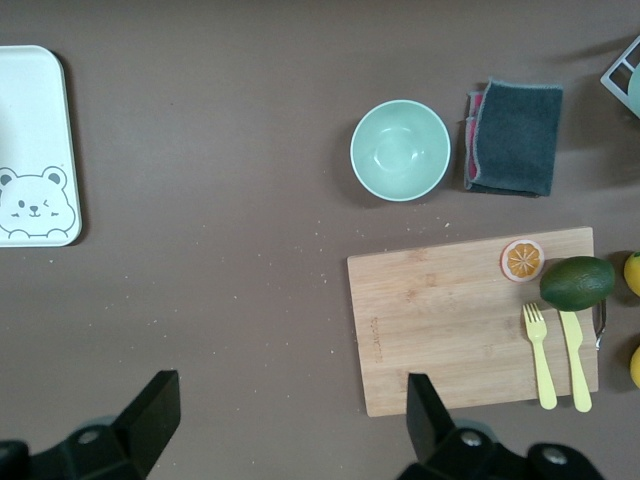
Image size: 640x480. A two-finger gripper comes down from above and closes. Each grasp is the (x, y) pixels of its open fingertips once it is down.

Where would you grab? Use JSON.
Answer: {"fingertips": [[555, 313], [590, 250]]}

